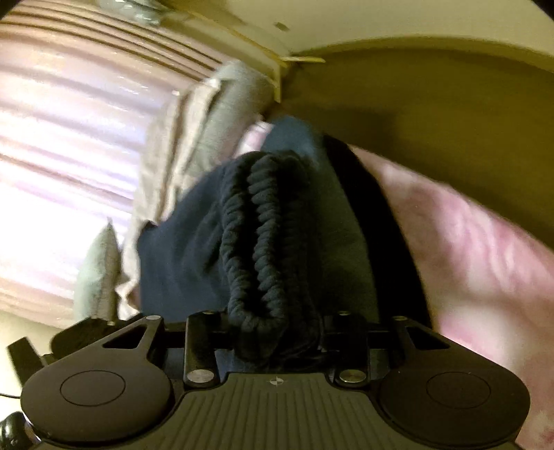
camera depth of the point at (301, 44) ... 121.2 centimeters
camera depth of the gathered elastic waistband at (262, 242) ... 11.4 centimeters
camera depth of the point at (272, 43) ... 129.5 centimeters
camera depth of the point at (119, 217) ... 158.0 centimeters
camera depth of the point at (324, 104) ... 112.4 centimeters
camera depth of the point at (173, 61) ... 121.1 centimeters
